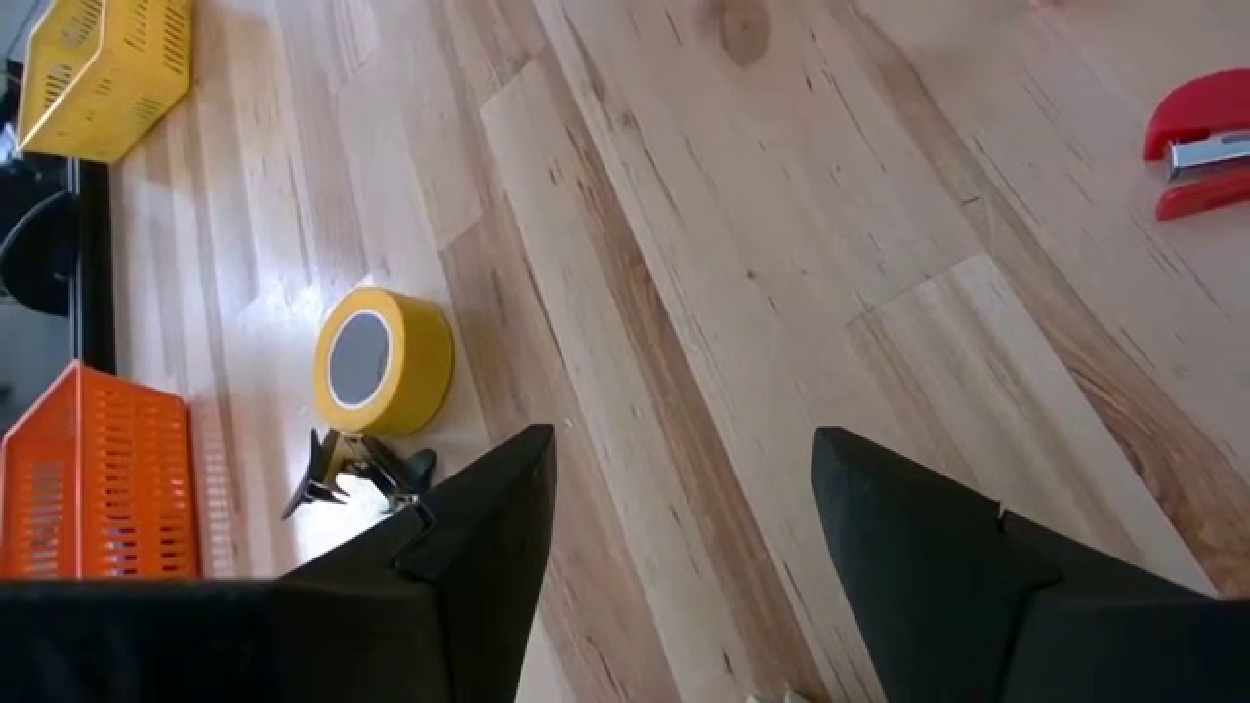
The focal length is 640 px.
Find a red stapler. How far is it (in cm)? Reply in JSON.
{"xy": [1200, 124], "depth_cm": 13.1}
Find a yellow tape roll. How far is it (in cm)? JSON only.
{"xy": [383, 344], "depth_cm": 25.4}
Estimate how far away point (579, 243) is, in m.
0.238
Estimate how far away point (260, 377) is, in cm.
34.6
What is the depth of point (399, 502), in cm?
25.9
